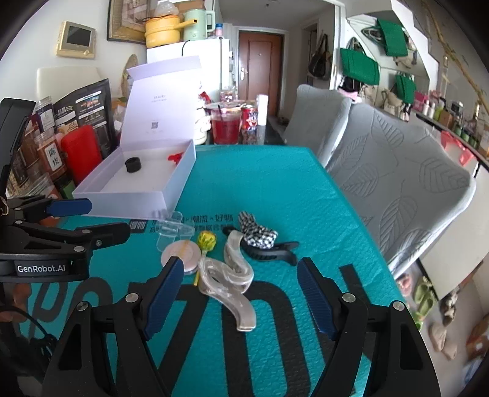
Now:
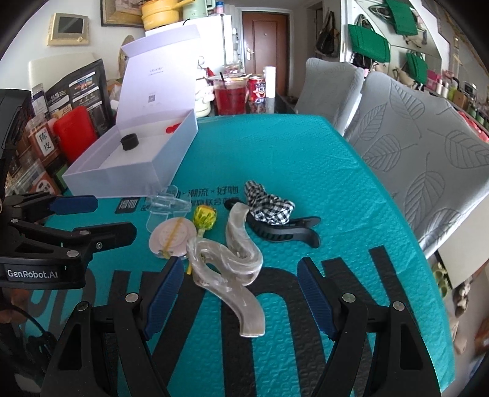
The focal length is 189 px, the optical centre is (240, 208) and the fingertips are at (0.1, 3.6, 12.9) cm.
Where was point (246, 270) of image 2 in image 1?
[241, 281]
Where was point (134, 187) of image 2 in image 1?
[143, 211]
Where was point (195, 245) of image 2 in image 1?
[204, 263]
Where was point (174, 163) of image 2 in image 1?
[177, 191]
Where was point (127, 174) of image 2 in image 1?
[138, 200]
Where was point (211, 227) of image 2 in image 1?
[212, 248]
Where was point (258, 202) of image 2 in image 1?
[250, 231]
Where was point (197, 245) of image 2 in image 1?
[205, 263]
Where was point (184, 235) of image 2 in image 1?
[191, 255]
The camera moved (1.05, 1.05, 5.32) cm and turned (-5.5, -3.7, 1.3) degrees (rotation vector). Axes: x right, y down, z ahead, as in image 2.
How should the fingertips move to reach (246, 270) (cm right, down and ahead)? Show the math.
In image 1: (241, 281)
Lens distortion: small
With the camera's turn undone = (241, 281) rotated by (5.5, 3.7, -1.3) degrees = (254, 261)
Disparity in y = 261 − 270 = -9 px, too small to triangulate
Estimated depth ≈ 13.5 cm
Right of the camera ≈ 0.5 cm
Down from the camera ≈ 4.6 cm
From the fingertips = (right, down, depth) − fingertips = (0.5, 4.6, 13.5) − (0.1, 3.6, 12.9) = (0.4, 1.0, 0.6) cm
Between the fingers? maybe
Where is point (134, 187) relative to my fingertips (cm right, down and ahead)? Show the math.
In image 1: (143, 211)
Lens distortion: too large to triangulate
Estimated depth ≈ 24.0 cm
Right of the camera ≈ -15.2 cm
Down from the camera ≈ -3.0 cm
From the fingertips = (right, down, depth) − fingertips = (-15.2, -3.0, 24.0) − (0.1, 3.6, 12.9) = (-15.3, -6.6, 11.1) cm
Between the fingers? no
